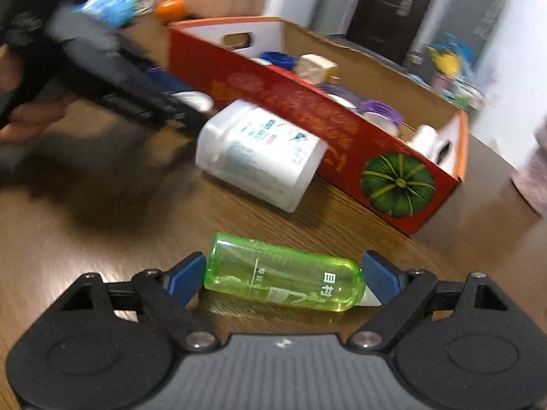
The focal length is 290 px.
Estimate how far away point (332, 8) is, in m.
3.404
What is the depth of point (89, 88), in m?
0.129
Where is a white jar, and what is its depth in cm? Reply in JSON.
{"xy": [246, 147], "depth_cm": 18.2}
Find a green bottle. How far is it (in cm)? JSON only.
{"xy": [251, 269], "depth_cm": 12.3}
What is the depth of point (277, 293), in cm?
12.5
